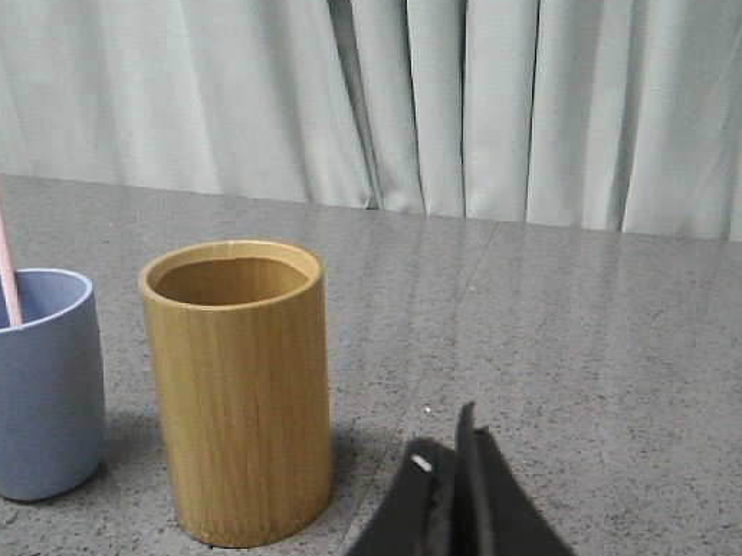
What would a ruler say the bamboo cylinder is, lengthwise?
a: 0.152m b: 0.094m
a
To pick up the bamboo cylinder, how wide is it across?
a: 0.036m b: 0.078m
b
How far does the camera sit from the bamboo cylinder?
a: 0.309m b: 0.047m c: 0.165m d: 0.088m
a
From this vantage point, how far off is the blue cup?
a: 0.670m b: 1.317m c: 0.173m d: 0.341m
d
